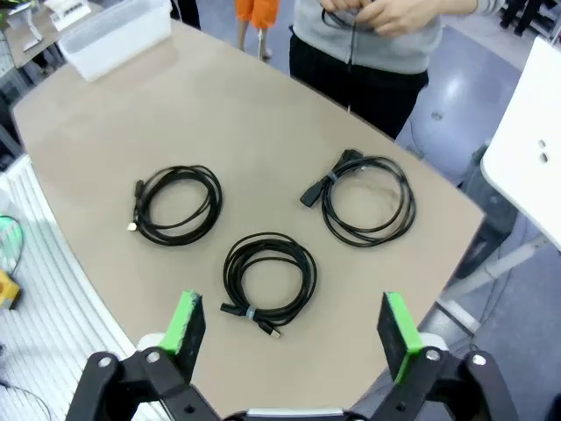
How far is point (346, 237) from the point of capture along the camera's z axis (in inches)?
20.26

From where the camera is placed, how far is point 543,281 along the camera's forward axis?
4.295ft

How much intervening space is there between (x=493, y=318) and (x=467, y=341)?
19.3cm

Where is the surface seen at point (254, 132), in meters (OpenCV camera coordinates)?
(-0.054, -0.171, 0.615)

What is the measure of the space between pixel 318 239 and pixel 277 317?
0.476 feet

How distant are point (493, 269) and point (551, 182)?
0.419 metres

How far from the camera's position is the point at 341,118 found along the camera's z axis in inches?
24.75

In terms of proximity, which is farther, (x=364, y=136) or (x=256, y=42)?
(x=256, y=42)

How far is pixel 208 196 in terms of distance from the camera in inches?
20.52

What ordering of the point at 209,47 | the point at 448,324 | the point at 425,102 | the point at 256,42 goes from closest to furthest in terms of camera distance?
the point at 209,47 → the point at 448,324 → the point at 425,102 → the point at 256,42

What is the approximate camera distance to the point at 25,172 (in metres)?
0.777

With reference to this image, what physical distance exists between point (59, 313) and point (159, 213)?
387 mm

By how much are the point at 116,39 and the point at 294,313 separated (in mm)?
789

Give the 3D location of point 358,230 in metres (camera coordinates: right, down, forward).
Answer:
(0.126, 0.020, 0.507)

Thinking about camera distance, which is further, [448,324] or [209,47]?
[448,324]

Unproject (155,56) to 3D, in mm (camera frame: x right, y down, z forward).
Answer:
(-350, -447, 755)

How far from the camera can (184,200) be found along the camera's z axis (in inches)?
21.55

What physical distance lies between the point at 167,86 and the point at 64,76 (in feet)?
1.388

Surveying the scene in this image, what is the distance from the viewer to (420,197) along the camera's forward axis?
1.789 feet

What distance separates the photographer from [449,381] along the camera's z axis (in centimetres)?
8.2

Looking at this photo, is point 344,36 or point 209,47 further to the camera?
point 209,47

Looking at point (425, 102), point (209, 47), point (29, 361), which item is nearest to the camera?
point (29, 361)

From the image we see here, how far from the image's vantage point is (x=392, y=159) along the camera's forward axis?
581 mm
